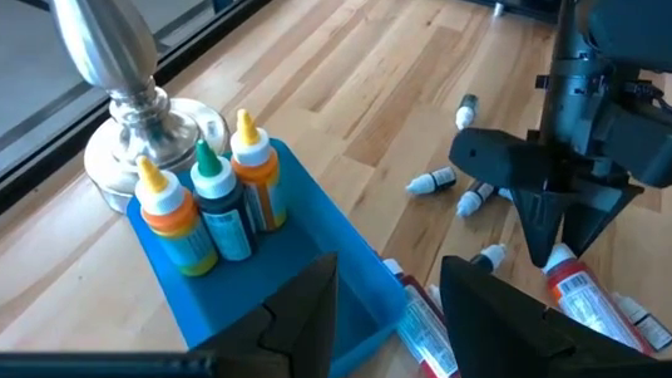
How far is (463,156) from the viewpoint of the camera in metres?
0.288

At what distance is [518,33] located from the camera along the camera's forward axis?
579 mm

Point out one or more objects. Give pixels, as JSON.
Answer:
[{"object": "blue tray", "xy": [331, 246]}]

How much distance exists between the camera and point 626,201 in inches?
11.07

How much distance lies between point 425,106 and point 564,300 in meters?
0.263

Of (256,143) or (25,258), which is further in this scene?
(25,258)

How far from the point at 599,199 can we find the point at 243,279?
0.272 meters

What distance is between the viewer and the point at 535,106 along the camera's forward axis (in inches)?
18.67

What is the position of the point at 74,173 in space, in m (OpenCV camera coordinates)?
(-0.254, -0.014, 0.408)

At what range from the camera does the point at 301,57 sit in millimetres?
535

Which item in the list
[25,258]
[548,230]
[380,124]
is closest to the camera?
[548,230]

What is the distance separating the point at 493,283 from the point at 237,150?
204mm

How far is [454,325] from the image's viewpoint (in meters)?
0.092

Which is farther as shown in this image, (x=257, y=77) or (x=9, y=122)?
(x=9, y=122)

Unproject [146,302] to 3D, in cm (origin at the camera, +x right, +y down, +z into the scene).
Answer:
(-14.9, 8.9, 32.3)

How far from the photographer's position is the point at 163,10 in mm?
2466

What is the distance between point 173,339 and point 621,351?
30.9 centimetres

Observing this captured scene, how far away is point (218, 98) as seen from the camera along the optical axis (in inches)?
18.93
